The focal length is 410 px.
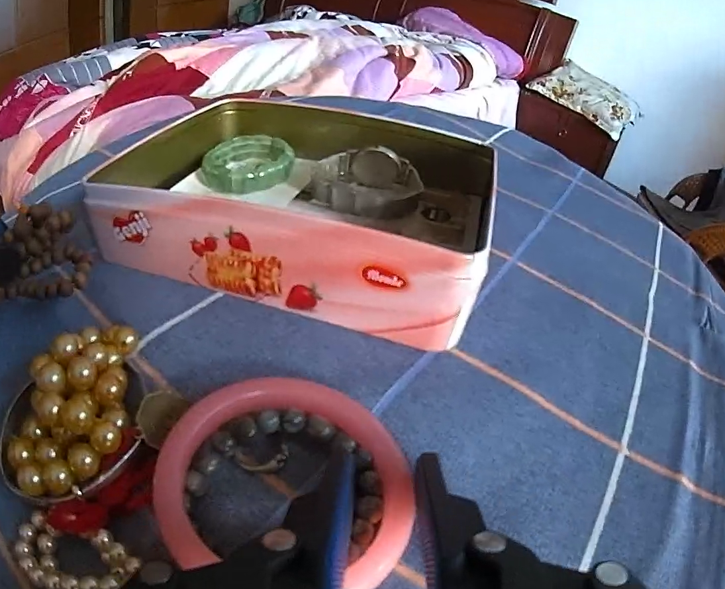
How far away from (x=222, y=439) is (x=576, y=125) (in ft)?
6.644

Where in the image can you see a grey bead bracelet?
(272, 425)

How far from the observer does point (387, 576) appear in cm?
9.3

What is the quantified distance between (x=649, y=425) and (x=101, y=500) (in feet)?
0.698

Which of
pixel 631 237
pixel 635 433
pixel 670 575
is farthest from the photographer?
pixel 631 237

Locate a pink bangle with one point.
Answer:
[259, 390]

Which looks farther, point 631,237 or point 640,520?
point 631,237

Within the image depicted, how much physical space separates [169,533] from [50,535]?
0.043 metres

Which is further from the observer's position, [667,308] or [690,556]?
[667,308]

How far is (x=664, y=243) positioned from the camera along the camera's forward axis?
0.889 feet

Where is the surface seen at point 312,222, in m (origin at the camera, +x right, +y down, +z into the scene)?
(-0.018, -0.026, 0.140)

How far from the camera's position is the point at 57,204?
21.5 centimetres

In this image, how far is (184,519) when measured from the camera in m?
0.088

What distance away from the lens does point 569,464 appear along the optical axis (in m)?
0.125

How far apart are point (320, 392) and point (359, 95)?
31.39 inches

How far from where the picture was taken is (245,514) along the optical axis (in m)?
0.103

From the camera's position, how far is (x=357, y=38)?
878mm

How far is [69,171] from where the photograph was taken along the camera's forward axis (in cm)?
25.5

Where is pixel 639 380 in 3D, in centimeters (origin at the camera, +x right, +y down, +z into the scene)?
(13.5, 3.6, 16.0)
